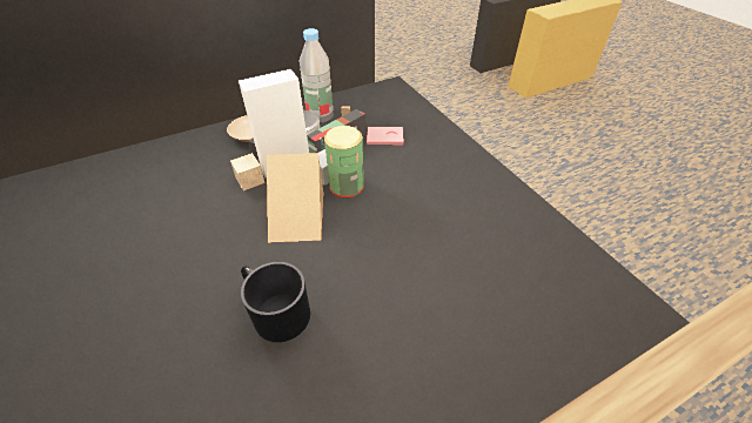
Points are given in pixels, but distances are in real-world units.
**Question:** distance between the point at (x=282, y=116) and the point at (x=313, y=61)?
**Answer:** 0.199 metres.

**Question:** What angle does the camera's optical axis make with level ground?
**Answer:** 45°.

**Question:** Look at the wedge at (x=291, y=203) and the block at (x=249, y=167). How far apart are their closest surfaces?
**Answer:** 0.046 metres.

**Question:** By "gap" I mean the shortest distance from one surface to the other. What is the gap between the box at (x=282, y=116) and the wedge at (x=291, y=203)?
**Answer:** 0.039 metres.

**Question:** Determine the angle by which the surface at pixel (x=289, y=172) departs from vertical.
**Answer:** 51°.

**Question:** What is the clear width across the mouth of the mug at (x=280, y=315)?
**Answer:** 0.077 metres.

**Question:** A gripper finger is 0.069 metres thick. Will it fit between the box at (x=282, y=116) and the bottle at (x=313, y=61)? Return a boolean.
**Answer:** True

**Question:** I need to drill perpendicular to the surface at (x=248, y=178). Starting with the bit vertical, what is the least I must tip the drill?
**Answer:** 90°.

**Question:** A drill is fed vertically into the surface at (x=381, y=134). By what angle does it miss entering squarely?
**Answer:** 2°.

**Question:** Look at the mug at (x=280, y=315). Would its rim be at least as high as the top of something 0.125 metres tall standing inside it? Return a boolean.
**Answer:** False

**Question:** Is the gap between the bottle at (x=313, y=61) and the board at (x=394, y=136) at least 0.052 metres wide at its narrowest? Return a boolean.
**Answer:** True

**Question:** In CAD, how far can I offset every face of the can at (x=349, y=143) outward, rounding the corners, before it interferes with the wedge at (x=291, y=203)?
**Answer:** 0.014 metres.

